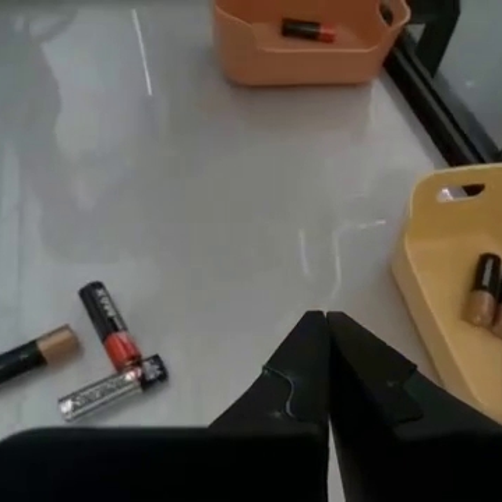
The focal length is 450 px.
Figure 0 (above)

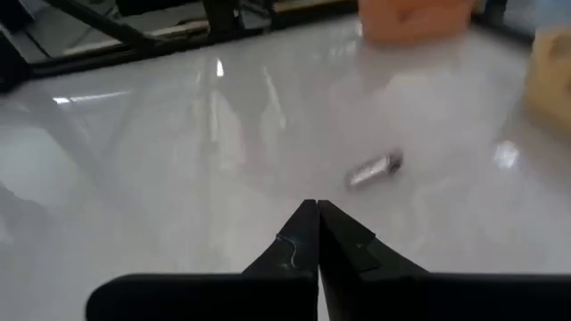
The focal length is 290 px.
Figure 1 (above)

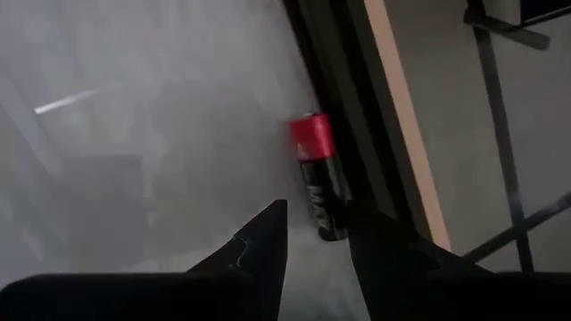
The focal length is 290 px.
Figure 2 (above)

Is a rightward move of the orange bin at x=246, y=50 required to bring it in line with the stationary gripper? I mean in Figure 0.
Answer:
Yes.
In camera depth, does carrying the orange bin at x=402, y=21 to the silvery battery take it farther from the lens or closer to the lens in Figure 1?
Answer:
Closer.
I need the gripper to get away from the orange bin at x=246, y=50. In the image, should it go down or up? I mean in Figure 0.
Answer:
Down.
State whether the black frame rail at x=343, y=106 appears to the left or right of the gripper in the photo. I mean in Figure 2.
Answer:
Right.
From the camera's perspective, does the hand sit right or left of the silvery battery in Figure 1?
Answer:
Left.
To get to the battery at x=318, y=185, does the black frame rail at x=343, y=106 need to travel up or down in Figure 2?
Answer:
Down.
